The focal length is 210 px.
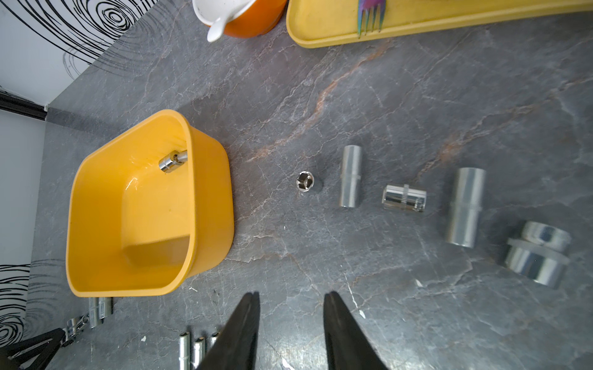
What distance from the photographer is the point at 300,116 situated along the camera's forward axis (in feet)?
0.696

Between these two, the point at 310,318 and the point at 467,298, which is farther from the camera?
the point at 310,318

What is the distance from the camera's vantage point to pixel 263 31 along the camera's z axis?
23.1 centimetres

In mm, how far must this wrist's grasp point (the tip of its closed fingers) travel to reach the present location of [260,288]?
128

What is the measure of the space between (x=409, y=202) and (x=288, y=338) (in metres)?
0.154

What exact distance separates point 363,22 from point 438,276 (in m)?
0.203

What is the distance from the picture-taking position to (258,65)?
24.6 centimetres

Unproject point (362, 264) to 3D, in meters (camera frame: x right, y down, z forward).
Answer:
(0.059, 0.061, 0.170)

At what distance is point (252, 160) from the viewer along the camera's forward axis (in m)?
0.233

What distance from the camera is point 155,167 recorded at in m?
0.304

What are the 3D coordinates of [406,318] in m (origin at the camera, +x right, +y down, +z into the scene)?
(0.085, 0.092, 0.152)

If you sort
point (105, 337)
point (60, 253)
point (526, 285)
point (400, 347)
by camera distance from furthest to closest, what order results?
point (60, 253) → point (105, 337) → point (400, 347) → point (526, 285)

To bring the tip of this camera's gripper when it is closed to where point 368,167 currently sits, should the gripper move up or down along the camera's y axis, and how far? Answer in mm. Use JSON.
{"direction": "up", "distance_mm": 64}

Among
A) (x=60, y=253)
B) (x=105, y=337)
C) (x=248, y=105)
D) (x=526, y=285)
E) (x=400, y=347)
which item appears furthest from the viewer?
(x=60, y=253)

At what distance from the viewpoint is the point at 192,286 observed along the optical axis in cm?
25.2

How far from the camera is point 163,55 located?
0.343 meters

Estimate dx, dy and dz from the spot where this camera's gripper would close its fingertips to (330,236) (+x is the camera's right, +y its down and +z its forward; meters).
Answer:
(0.035, -0.008, 0.089)

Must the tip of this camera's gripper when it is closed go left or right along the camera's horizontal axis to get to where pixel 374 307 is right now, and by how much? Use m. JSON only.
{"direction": "right", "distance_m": 0.065}

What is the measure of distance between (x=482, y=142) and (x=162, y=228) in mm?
350

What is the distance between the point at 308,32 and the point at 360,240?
0.650 feet

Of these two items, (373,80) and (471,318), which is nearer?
(471,318)

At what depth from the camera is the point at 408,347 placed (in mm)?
149

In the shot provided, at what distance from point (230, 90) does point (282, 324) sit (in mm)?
253

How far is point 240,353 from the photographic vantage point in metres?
0.065

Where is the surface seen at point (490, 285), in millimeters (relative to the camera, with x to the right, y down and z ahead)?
(129, 61, 133)

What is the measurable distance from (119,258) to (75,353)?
0.215 m

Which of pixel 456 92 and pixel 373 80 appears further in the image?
pixel 373 80
